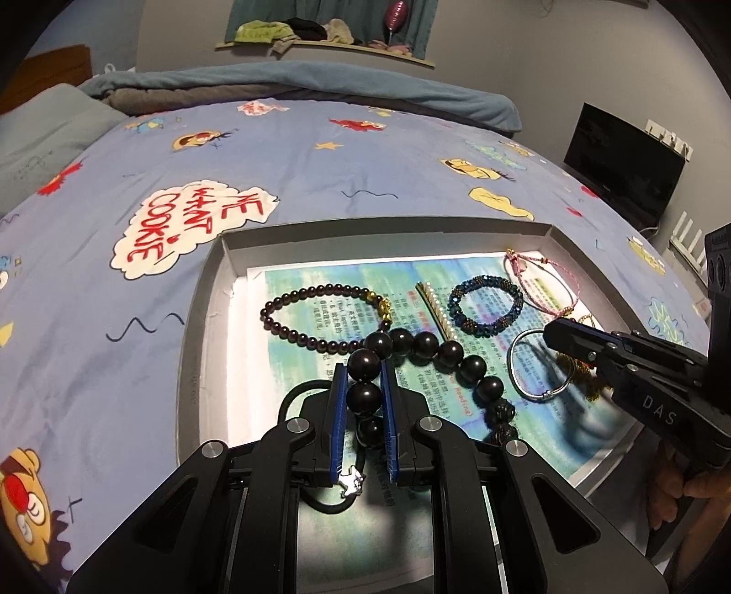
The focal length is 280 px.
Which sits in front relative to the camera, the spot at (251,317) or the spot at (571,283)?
spot at (251,317)

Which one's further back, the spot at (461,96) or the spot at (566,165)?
spot at (566,165)

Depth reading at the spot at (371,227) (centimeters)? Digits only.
18.4

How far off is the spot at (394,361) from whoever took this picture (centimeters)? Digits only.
14.6

